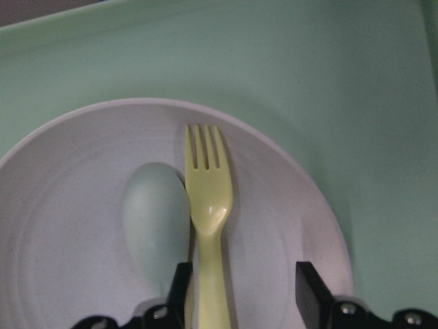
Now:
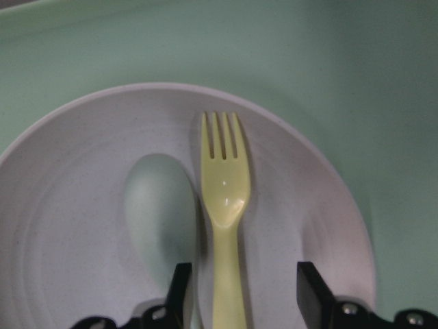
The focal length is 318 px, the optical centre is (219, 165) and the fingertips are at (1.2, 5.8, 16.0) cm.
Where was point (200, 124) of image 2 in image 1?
[183, 136]
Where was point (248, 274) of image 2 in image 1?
[233, 279]
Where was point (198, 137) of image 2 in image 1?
[182, 148]
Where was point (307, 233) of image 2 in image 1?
[288, 238]
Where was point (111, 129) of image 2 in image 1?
[100, 141]
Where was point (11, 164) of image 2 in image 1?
[4, 175]
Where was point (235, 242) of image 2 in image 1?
[218, 247]
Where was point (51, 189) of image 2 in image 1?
[43, 198]
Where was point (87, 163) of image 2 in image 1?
[78, 173]
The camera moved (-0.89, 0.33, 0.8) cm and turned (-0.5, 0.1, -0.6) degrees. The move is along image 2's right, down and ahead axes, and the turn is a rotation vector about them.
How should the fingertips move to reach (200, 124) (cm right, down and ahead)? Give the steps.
Same point in image 1: (183, 136)
Lens distortion: small
Without the rotation = (183, 136) rotated by (0.5, -0.1, 0.6) degrees = (183, 133)
Parallax in x = 183 - 200 = -17 px
Pixels from centre = 183 - 219 = -36 px
Depth = (focal length × move right - pixels from centre × move ahead) / parallax = (318 × (-0.89) - (-36) × 0.8) / (-17) = (-283.02 - (-28.8)) / (-17) = -254.22 / (-17) = 15.0 cm
Right of the camera = (x - centre x) × depth / focal length = (200 - 219) × 15.0 / 318 = -0.9 cm
Down from the camera = (y - centre y) × depth / focal length = (124 - 165) × 15.0 / 318 = -1.9 cm
From the fingertips = (right, down, depth) - fingertips = (-0.9, -1.9, 15.0) - (1.2, 5.8, 16.0) = (-2.1, -7.7, -1.0) cm
If I closed now, would that point be between the fingertips? no
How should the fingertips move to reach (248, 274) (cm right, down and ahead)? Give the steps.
Same point in image 1: (233, 279)
Lens distortion: small
Without the rotation = (233, 279) rotated by (0.5, -0.1, 0.6) degrees = (231, 276)
Parallax in x = 231 - 248 = -17 px
Pixels from centre = 231 - 219 = 12 px
Depth = (focal length × move right - pixels from centre × move ahead) / parallax = (318 × (-0.89) - 12 × 0.8) / (-17) = (-283.02 - 9.6) / (-17) = -292.62 / (-17) = 17.2 cm
Right of the camera = (x - centre x) × depth / focal length = (248 - 219) × 17.2 / 318 = 1.6 cm
Down from the camera = (y - centre y) × depth / focal length = (274 - 165) × 17.2 / 318 = 5.9 cm
From the fingertips = (right, down, depth) - fingertips = (1.6, 5.9, 17.2) - (1.2, 5.8, 16.0) = (0.4, 0.1, 1.2) cm
If I closed now, would that point be between the fingertips? maybe
